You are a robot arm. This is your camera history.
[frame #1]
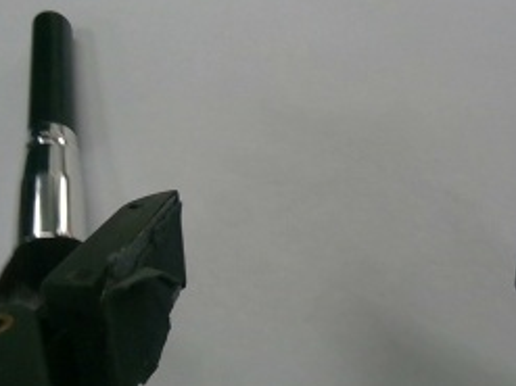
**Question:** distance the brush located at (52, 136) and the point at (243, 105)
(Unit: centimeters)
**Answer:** 7.4 centimetres

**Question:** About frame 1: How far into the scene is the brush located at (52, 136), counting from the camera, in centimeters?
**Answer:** 17.5 centimetres

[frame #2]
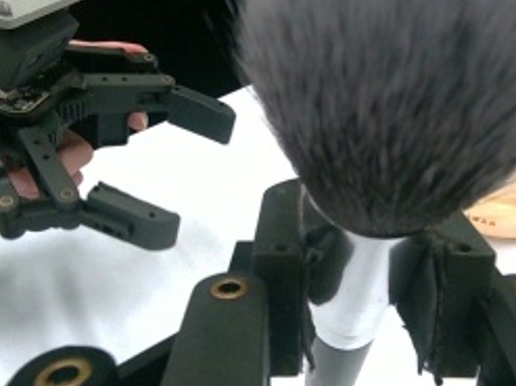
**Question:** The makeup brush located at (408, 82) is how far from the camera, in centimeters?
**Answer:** 5.7 centimetres

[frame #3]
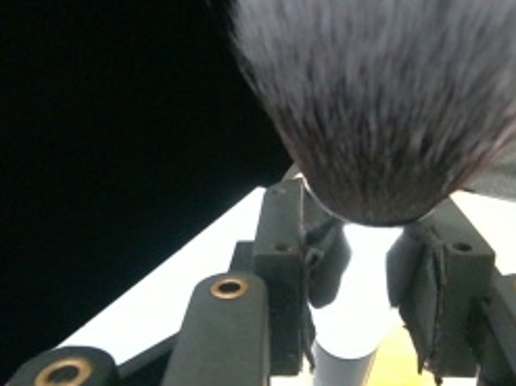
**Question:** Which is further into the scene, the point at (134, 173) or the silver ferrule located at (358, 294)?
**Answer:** The point at (134, 173)

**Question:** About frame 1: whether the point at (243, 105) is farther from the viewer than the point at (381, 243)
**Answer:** Yes

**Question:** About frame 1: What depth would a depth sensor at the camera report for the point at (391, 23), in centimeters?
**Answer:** 21.4 centimetres

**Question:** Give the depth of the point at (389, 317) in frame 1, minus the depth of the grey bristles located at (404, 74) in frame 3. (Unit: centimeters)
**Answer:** 8.3 centimetres

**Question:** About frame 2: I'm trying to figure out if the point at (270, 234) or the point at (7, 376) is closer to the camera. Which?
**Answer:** The point at (270, 234)

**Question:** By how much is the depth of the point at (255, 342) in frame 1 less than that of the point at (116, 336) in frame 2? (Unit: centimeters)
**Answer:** 15.8 centimetres

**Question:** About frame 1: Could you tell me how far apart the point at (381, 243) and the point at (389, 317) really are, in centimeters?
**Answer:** 2.7 centimetres

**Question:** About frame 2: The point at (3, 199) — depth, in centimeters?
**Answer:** 19.6 centimetres

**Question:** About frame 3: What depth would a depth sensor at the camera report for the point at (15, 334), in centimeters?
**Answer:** 110.2 centimetres

